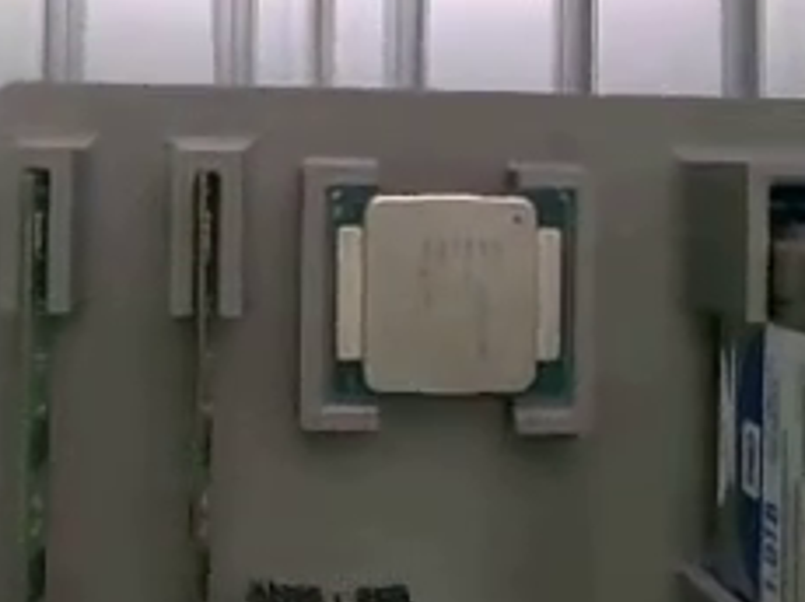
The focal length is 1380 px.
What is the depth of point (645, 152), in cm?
31.8
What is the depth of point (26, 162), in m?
0.291
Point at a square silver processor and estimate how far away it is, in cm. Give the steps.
Location: (453, 264)
Endpoints: (449, 197), (449, 393)
Span in the image = 393 - 197 = 196 px
Real span ~ 4.3 cm
Depth = focal length * real span / span in the image = 1380 * 4.3 / 196 = 30.3 cm
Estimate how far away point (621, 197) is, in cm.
31.6
